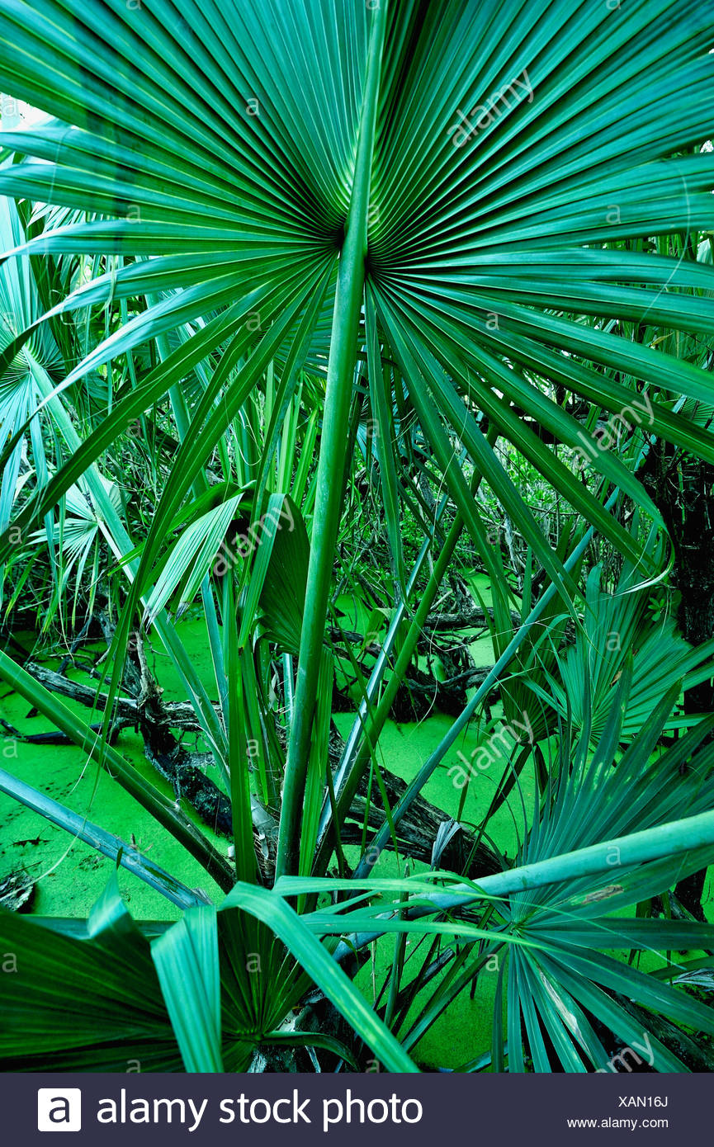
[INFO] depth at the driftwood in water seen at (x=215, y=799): 7.7 feet
